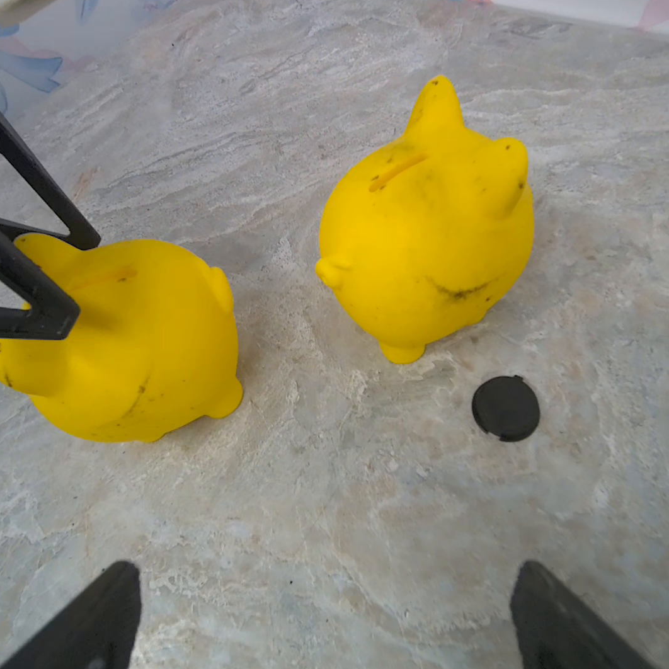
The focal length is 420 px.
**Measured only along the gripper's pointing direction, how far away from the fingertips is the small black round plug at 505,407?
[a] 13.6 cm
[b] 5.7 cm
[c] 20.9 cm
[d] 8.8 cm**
a

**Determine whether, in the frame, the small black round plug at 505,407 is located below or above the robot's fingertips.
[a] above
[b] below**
a

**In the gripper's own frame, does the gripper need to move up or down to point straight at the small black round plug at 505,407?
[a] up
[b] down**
b

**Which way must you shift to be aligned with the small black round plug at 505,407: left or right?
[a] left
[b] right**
b

